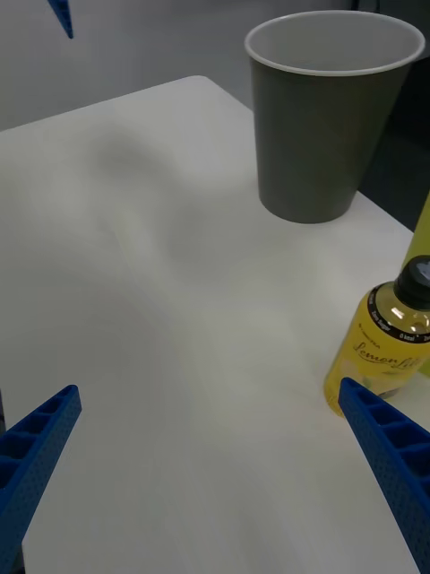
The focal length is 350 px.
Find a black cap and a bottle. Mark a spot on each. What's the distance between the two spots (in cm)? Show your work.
Black cap: at (412, 285), depth ≈ 22.5 cm
Bottle: at (390, 334), depth ≈ 24.5 cm
Difference in the image plane ≈ 3.4 cm
Depth difference = 24.5 - 22.5 = 2.0 cm
Distance = √(difference in the image plane² + depth difference²) = √(3.4² + 2.0²) = 3.9 cm
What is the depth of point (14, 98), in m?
1.483
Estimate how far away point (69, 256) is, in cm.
54.3
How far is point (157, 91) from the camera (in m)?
0.894
